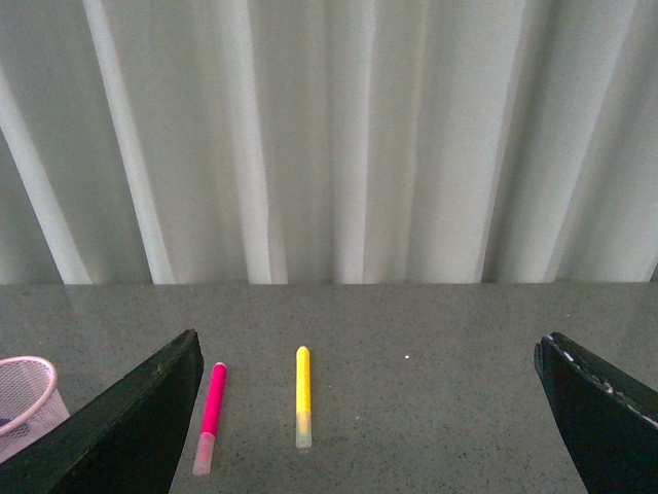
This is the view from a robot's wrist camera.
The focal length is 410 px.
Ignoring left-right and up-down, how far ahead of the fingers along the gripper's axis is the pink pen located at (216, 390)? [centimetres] roughly 23.2 centimetres
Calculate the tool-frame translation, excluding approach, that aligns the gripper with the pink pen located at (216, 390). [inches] left by 5.2 inches; down by 11.1 inches
